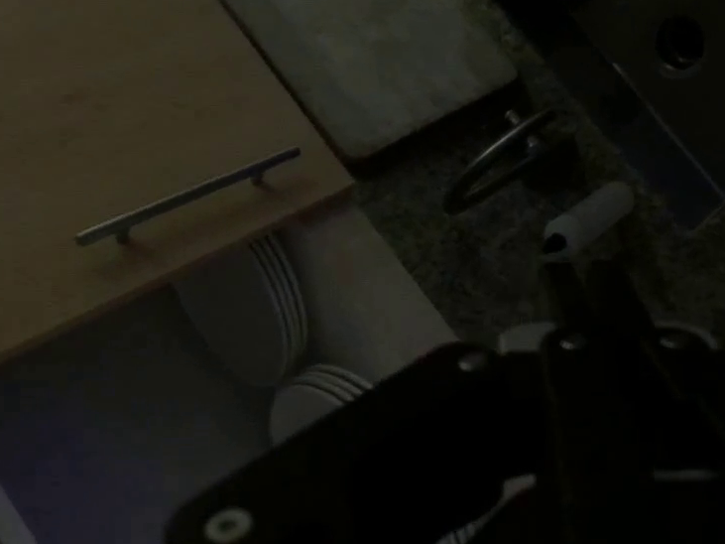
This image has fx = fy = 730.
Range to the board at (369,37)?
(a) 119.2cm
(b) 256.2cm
a
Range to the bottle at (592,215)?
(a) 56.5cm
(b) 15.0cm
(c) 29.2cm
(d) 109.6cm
d
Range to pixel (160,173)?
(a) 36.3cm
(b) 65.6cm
b
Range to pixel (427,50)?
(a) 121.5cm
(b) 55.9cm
a
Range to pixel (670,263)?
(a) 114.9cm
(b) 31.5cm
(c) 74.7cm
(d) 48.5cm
a
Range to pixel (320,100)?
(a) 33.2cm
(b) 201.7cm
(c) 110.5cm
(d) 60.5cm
c
